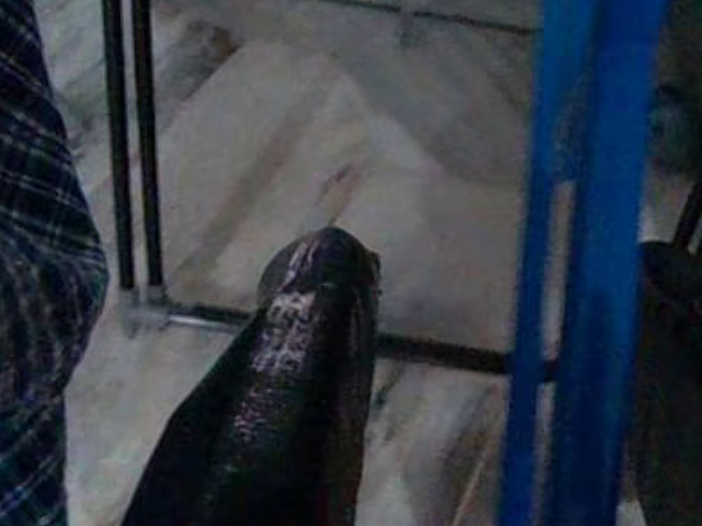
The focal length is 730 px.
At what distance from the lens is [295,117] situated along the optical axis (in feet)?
3.429

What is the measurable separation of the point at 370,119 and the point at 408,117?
2.13 inches

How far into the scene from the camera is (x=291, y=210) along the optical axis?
0.959 metres

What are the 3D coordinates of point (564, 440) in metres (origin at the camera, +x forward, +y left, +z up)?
(0.068, -0.020, -0.017)

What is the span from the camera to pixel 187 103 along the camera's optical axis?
1.056 meters

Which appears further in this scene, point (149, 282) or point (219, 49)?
point (219, 49)

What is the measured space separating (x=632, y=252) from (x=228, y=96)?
1.044 m

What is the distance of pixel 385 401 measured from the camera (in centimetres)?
83.4

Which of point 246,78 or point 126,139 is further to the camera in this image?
point 246,78

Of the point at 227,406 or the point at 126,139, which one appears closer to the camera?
the point at 227,406

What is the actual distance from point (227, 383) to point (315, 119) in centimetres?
100.0

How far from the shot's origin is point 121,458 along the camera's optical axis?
80.0 centimetres

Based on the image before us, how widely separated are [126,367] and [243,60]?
49.9 centimetres

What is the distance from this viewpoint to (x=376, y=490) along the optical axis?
783 millimetres

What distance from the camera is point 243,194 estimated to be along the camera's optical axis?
972 mm

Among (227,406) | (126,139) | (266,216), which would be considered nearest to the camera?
(227,406)

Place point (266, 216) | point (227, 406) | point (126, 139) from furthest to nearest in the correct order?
point (266, 216), point (126, 139), point (227, 406)

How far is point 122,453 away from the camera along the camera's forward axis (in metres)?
0.802

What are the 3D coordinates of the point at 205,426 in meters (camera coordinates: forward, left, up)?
(0.064, 0.012, -0.014)

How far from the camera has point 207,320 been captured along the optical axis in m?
0.864

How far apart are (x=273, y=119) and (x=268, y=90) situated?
2.25 inches

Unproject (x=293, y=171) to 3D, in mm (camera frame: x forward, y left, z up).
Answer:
(993, 75, 123)

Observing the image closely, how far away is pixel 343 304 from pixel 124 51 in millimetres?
734
